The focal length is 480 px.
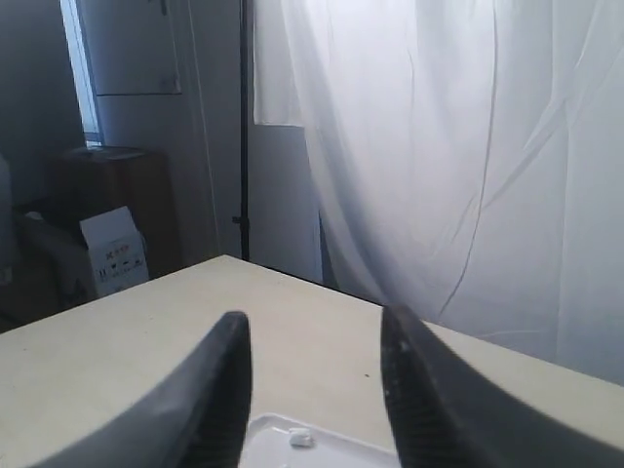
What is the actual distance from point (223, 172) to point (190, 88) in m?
0.388

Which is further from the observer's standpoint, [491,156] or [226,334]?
[491,156]

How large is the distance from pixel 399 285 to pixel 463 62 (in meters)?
0.512

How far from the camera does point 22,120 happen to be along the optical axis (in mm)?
2154

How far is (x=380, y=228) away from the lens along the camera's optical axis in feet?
3.736

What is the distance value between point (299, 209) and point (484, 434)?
153.1 cm

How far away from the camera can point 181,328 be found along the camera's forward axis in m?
0.918

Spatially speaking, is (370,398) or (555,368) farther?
(555,368)

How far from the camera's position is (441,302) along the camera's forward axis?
106.2 cm

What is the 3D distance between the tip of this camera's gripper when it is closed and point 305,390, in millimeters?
636

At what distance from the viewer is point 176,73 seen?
210.8 centimetres

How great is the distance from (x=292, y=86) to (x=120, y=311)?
28.71 inches

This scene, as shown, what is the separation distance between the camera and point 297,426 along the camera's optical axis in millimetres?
634

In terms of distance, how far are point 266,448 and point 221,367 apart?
0.578 m

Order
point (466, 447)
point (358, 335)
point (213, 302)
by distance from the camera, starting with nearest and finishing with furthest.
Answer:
point (466, 447) < point (358, 335) < point (213, 302)

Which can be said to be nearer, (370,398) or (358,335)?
(370,398)

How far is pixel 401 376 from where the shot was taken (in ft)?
0.322

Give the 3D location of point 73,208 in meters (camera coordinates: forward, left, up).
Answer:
(2.188, 1.070, 0.027)

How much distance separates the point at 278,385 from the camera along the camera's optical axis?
72.8cm

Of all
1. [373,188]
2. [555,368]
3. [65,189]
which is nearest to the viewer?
[555,368]

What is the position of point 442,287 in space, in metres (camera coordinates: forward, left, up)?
(1.050, -0.287, -0.159)

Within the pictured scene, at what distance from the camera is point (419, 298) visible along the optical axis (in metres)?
1.104

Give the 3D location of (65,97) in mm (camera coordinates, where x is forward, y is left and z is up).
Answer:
(2313, 1167, 559)

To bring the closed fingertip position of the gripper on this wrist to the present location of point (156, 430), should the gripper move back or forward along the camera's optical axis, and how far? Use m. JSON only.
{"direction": "back", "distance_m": 0.052}

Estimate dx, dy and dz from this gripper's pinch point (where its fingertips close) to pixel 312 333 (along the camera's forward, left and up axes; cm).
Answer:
(75.3, -0.2, -18.4)

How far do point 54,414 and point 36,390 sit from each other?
0.276 feet

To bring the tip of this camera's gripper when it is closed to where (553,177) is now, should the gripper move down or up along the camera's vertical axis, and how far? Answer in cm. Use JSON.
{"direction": "up", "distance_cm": 9.6}
